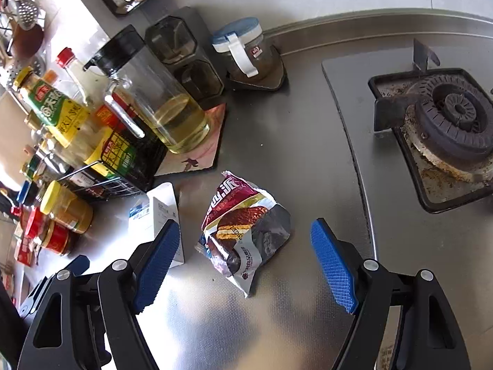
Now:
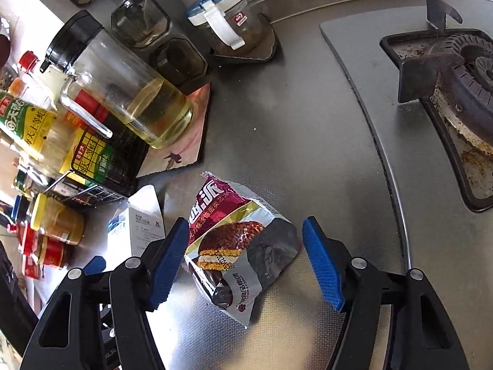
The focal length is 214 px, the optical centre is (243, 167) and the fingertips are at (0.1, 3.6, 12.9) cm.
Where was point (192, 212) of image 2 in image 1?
[213, 199]
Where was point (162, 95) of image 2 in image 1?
[187, 108]
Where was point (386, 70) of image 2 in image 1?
[368, 105]
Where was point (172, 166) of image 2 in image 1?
[189, 168]
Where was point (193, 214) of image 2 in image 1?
[214, 201]
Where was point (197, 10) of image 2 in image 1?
[222, 40]
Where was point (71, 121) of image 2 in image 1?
[100, 118]
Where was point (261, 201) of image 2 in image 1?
[267, 193]
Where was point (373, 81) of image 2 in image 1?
[357, 114]
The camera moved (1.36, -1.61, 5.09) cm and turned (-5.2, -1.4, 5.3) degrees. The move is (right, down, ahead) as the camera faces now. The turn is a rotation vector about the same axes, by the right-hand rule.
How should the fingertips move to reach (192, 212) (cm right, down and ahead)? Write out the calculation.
In image 1: (213, 199)
Lens distortion: small
Corrected for the turn = (213, 199) rotated by (5.2, 1.4, -5.3) degrees = (221, 182)
Parallax in y = 182 - 212 = -30 px
Pixels from centre = 182 - 167 = 15 px
Depth = (focal length · move down - pixels from centre · move ahead) / parallax = (214 · (-1.61) - 15 · 5.09) / (-30) = (-344.54 - 76.35) / (-30) = -420.89 / (-30) = 14.0 cm
Right of the camera ≈ -3.5 cm
Down from the camera ≈ 3.0 cm
From the fingertips = (right, down, depth) - fingertips = (-3.5, 3.0, 14.0) - (0.1, 3.6, 12.9) = (-3.6, -0.6, 1.1) cm
Between the fingers? maybe
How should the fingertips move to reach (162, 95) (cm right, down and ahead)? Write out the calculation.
In image 1: (187, 108)
Lens distortion: too large to triangulate
Depth ≈ 21.6 cm
Right of the camera ≈ -9.1 cm
Down from the camera ≈ -8.0 cm
From the fingertips = (right, down, depth) - fingertips = (-9.1, -8.0, 21.6) - (0.1, 3.6, 12.9) = (-9.2, -11.6, 8.7) cm
Between the fingers? no
